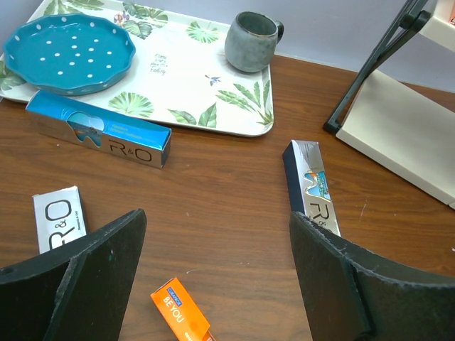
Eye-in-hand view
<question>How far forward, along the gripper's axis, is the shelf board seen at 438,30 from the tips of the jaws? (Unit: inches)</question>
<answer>Estimated 10.5 inches.</answer>
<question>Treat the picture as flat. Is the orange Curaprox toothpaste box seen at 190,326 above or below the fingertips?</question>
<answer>The orange Curaprox toothpaste box seen at 190,326 appears below the fingertips in the picture.</answer>
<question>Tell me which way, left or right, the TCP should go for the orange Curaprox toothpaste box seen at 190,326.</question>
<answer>Left, as far as I can tell.</answer>
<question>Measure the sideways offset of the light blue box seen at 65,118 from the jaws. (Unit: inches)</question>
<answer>Roughly 8.3 inches to the left.</answer>
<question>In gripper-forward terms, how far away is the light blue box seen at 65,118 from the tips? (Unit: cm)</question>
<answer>21.6 centimetres forward.</answer>
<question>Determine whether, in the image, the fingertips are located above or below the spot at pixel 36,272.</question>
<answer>The fingertips appear above the spot at pixel 36,272 in the image.</answer>
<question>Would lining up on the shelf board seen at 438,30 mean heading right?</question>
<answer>Yes</answer>
